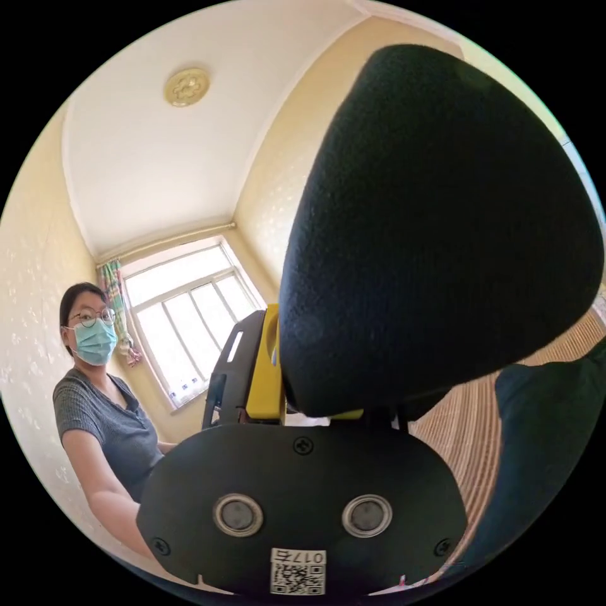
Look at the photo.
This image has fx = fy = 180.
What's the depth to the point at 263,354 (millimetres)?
80 millimetres
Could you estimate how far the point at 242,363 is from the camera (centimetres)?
7.6 centimetres
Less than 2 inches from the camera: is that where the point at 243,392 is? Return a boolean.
False
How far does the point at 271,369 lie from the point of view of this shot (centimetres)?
7.4 centimetres
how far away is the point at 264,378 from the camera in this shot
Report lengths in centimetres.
7.0 centimetres
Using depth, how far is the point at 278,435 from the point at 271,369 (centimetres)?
3.1 centimetres
